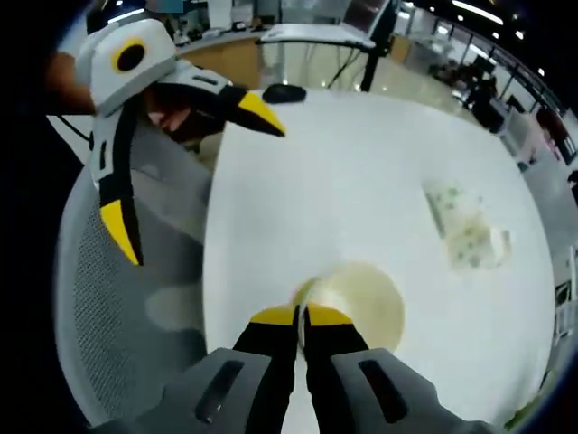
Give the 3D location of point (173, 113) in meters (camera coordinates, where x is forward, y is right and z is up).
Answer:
(0.144, -0.128, 0.110)

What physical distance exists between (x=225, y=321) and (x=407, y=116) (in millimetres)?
570

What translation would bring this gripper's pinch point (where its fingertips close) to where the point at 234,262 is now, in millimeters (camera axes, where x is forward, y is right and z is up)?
(88, -87, 5)

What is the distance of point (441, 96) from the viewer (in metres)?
2.493

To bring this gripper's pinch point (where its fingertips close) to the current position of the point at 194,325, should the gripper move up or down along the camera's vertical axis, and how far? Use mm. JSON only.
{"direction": "down", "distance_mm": 81}

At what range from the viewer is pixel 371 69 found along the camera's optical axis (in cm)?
45.0

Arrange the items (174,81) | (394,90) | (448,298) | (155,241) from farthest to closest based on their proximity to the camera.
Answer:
(394,90)
(448,298)
(155,241)
(174,81)

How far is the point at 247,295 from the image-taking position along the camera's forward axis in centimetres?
20.0

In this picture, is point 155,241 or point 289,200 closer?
point 155,241

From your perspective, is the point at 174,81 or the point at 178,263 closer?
the point at 174,81

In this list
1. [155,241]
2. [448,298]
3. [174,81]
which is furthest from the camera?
[448,298]

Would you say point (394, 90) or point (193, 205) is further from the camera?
point (394, 90)

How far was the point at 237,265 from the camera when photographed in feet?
0.702

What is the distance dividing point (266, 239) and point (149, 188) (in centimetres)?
16.0

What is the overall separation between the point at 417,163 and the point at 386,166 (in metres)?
0.084

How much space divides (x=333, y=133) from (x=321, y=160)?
0.079 metres

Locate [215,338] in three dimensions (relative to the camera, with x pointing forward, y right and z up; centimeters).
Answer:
(17.3, -9.5, -13.5)

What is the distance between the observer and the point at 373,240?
9.25 inches

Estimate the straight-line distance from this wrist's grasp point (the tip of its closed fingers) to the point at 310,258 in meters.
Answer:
0.096

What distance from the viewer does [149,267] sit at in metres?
0.163

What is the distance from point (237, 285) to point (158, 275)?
3.90 inches

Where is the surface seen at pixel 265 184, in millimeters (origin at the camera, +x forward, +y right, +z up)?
(265, -46, 50)

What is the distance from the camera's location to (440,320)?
0.185 metres

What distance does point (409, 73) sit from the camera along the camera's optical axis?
278.8 centimetres

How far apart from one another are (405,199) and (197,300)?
0.337 metres

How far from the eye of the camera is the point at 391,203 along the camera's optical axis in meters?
0.262

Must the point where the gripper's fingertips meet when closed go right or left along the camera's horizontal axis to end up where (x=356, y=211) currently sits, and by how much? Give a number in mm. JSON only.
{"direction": "right", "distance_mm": 67}
